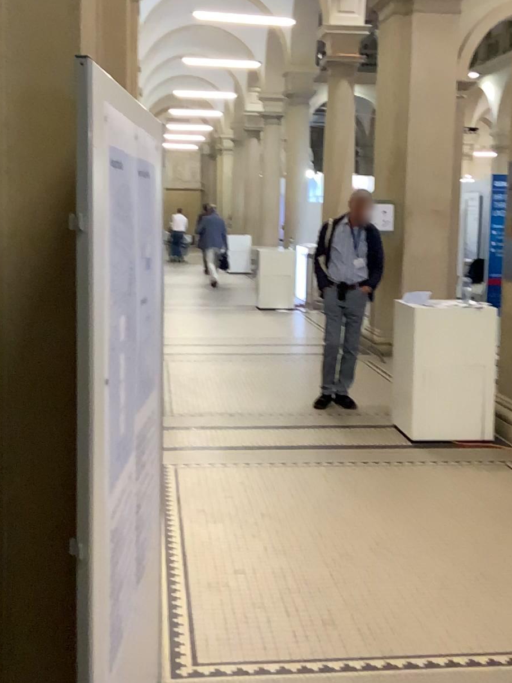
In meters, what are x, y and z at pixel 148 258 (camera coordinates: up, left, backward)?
(0.22, 0.28, -2.35)

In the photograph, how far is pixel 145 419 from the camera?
2.46 m

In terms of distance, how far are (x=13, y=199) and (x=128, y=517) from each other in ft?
2.71

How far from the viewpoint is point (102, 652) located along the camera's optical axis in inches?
71.7

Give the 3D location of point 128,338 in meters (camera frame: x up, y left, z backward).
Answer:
(0.01, 0.32, -2.24)

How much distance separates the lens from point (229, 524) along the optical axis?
474 centimetres

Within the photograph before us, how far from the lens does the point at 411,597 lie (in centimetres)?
395

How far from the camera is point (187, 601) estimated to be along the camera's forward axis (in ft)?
12.6

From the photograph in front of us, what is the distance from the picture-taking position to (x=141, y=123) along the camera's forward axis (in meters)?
2.14

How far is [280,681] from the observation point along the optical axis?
3.26m

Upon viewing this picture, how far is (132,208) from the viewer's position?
7.04ft

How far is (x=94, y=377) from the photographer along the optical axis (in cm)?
179

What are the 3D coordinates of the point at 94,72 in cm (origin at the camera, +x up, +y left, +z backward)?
(55, 33, -183)
